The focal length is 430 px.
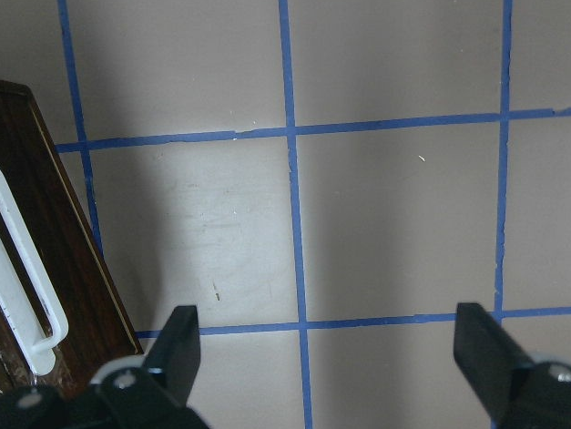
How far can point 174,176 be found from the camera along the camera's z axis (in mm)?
497

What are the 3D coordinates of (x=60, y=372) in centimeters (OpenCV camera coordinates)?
(-20.2, 14.2, 38.6)

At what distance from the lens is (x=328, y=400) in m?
0.548

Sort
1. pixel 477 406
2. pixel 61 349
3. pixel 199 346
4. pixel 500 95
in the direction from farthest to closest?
pixel 477 406, pixel 500 95, pixel 61 349, pixel 199 346

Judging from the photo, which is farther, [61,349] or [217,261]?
[217,261]

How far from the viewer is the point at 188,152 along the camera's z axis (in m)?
0.491

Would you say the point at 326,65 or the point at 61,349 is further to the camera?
the point at 326,65

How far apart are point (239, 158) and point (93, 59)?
7.59 inches

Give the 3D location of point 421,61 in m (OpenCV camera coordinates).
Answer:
(0.148, -0.167, 0.461)

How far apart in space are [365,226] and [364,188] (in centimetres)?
4.4

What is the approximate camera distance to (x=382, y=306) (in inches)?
20.42

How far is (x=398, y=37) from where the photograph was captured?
457mm

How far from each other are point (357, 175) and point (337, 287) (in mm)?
137

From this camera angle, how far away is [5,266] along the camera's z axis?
0.357m

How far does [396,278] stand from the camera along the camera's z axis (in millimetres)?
511

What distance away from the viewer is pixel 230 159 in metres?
0.491

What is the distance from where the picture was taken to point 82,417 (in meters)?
0.096

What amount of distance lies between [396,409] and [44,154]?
0.521 m

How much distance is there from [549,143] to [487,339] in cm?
44.3

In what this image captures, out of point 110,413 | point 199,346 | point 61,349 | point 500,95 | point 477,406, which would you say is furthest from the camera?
point 477,406

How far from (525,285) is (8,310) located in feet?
1.763

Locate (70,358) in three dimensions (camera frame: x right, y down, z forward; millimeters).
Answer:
(-202, 136, 406)

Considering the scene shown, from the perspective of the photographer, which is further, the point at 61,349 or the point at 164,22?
the point at 164,22
